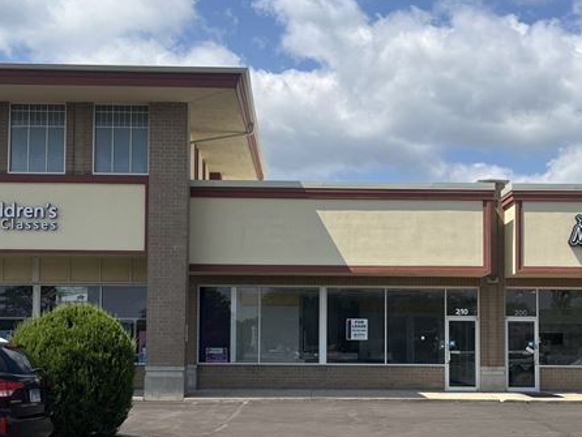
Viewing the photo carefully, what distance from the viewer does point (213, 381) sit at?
25849 mm

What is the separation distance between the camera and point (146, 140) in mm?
25275

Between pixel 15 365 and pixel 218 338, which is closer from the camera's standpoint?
pixel 15 365

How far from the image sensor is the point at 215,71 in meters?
23.7

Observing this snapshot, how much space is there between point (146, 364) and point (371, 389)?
22.2 ft

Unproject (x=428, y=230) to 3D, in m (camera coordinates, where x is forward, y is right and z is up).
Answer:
(25.29, 4.03, -0.36)

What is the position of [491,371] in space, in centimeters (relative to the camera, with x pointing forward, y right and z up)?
(2600, 613, -467)

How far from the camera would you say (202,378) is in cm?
2591

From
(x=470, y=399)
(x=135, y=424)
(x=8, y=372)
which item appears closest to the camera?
(x=8, y=372)

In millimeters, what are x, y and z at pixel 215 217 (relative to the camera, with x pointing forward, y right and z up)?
(25446, -2181, 15)

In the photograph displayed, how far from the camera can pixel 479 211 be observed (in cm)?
2537

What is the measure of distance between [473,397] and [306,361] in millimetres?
5109

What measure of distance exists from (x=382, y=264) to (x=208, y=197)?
5469 millimetres

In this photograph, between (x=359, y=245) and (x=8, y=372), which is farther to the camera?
(x=359, y=245)

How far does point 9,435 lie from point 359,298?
16428 millimetres

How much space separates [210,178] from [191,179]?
10.4 meters

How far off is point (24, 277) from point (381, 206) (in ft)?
35.5

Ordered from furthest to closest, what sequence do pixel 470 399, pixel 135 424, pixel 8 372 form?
pixel 470 399, pixel 135 424, pixel 8 372

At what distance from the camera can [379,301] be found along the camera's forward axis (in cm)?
2624

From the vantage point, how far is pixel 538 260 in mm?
25200

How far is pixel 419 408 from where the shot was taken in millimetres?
21396

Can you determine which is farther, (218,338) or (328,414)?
(218,338)

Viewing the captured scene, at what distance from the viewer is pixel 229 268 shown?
25.2 meters
